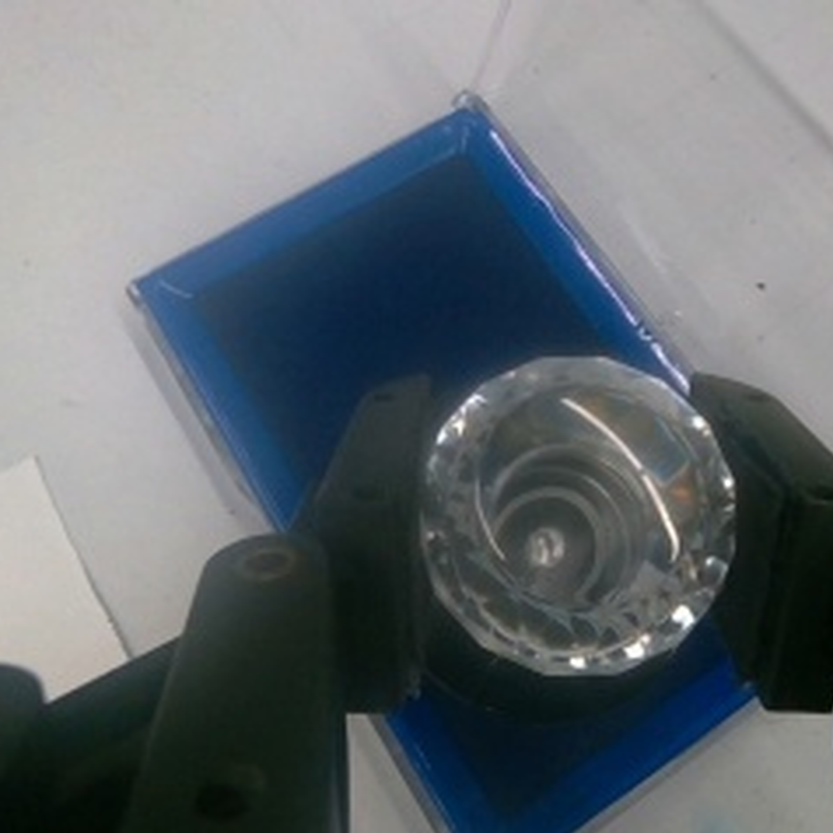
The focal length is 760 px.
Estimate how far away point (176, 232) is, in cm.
17.7
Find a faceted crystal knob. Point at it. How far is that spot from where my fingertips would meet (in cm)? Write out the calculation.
Where the fingertips would meet: at (559, 464), depth ~ 11.2 cm
Faceted crystal knob: at (575, 467), depth ~ 8.8 cm
Ahead = object depth - fingertip depth = 8.8 - 11.2 = -2.4 cm
Right of the fingertips ~ 0.0 cm
Down from the fingertips ~ -0.1 cm
Straight-line distance = sqrt(ahead**2 + right**2 + down**2) = sqrt((-2.4)**2 + 0.0**2 + (-0.1)**2) = 2.4 cm
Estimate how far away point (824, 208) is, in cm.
18.2
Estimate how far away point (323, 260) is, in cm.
15.9
